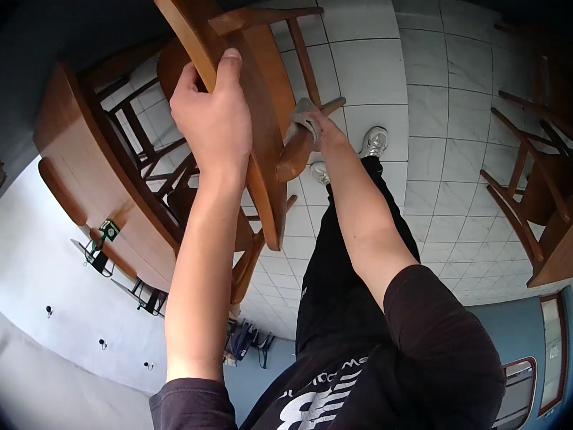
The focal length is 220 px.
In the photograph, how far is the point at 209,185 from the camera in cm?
19.3

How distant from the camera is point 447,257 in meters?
1.470

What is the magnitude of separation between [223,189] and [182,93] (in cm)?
10.3

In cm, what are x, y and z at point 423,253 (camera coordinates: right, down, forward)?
(113.6, 31.5, 155.2)

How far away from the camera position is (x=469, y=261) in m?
1.433

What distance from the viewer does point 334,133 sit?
1.433ft

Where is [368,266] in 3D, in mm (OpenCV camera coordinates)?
(120, 74, 301)

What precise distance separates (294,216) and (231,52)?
1.277m

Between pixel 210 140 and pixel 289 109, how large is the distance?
0.384m

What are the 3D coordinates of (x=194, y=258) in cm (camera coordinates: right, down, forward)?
(-9.0, 4.2, 20.0)

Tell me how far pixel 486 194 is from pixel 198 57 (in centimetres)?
163.7

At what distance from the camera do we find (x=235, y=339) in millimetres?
3334

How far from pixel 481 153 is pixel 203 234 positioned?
1481 millimetres

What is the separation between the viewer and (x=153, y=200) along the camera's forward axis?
0.558m

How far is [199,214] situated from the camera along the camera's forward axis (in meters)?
0.196

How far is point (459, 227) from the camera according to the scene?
1265 mm

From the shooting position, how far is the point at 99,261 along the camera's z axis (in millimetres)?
1666
